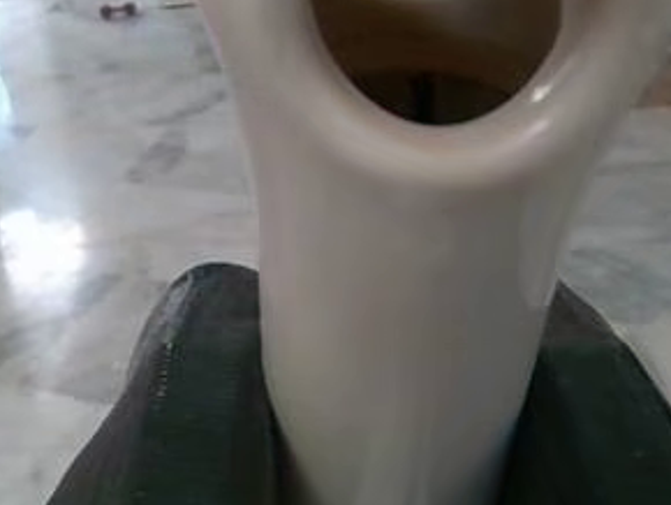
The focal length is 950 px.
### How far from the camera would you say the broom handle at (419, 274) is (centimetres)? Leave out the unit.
6.0

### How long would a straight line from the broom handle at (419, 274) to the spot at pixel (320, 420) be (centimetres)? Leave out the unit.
1.5

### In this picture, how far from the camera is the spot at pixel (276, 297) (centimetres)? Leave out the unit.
6.8

